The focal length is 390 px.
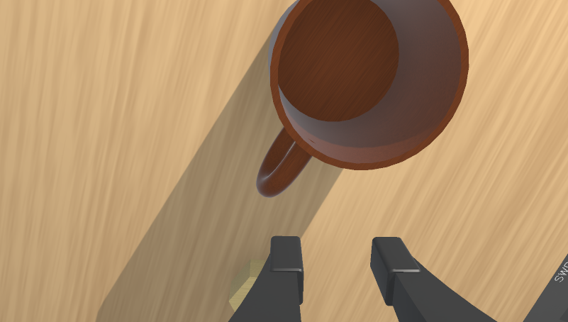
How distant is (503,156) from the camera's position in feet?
0.81

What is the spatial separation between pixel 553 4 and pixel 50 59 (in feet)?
0.92

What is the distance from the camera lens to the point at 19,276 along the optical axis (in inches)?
10.20

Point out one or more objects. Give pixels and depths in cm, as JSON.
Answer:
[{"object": "mug", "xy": [362, 81], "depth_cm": 22.4}]

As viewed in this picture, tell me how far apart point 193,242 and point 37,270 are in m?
0.10

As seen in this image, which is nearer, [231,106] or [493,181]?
[231,106]

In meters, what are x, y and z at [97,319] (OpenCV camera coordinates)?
(-0.129, 0.110, 0.273)

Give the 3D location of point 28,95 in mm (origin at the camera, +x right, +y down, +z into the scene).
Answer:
(-143, -37, 222)

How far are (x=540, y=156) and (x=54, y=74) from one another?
0.965 feet

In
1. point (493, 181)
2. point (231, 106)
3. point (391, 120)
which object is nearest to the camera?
point (391, 120)

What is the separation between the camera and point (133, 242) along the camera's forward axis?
255mm

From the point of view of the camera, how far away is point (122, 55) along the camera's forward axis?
217 millimetres

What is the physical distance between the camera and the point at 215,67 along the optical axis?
0.22 m

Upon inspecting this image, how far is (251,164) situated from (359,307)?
132mm

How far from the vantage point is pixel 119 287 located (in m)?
0.27

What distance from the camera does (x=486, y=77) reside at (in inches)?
9.09

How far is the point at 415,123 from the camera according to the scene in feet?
0.57

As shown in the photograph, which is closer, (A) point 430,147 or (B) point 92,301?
(A) point 430,147
